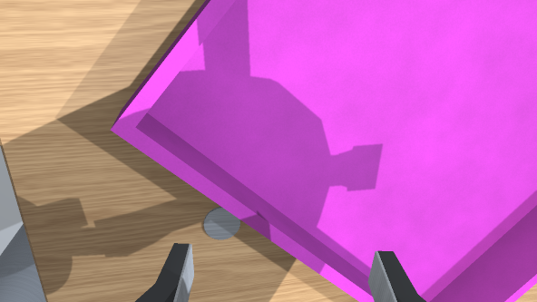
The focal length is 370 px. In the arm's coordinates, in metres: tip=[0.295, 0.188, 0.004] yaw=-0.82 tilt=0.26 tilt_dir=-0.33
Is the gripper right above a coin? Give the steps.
Coin: at (220, 224)
Spot straight below the gripper: (261, 217)
Error right in the image ~ -0.016 m
Error up in the image ~ -0.025 m
Image right, in the arm's axes = (cos(yaw), sin(yaw)) = (cos(-0.82), sin(-0.82)) = (0.682, -0.731)
Image up, in the arm's axes = (-sin(yaw), cos(yaw)) = (0.731, 0.682)
Move = error right * image right + error up * image up = -0.016 * (0.682, -0.731) + (-0.025) * (0.731, 0.682) = (-0.029, -0.005) m
Goal = tip + move = (0.295, 0.188) + (-0.029, -0.005) = (0.266, 0.183) m
Distance to move = sqrt((-0.029)**2 + (-0.005)**2) = 0.029 m
Lined up (within 0.02 m)? 0.029 >= 0.02, so no
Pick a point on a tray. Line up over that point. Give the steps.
Tray: at (364, 119)
Spot straight below the gripper: (261, 217)
Error right in the image ~ 0.069 m
Error up in the image ~ 0.038 m
Image right, in the arm's axes = (cos(yaw), sin(yaw)) = (cos(-0.82), sin(-0.82)) = (0.682, -0.731)
Image up, in the arm's axes = (-sin(yaw), cos(yaw)) = (0.731, 0.682)
Move = error right * image right + error up * image up = 0.069 * (0.682, -0.731) + 0.038 * (0.731, 0.682) = (0.075, -0.025) m
Goal = tip + move = (0.295, 0.188) + (0.075, -0.025) = (0.370, 0.163) m
Distance to move = sqrt(0.075**2 + (-0.025)**2) = 0.079 m
Lined up before moving (within 0.02 m)? 0.079 >= 0.02, so no
